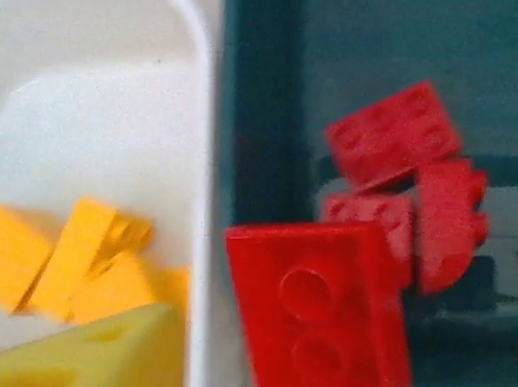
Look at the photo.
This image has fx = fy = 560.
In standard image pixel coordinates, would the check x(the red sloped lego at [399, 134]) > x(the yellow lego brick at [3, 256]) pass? yes
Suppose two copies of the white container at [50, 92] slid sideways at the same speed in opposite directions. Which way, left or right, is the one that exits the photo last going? right
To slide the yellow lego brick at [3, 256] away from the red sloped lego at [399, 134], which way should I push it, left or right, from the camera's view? left
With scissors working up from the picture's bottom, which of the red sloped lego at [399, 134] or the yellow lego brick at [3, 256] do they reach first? the yellow lego brick
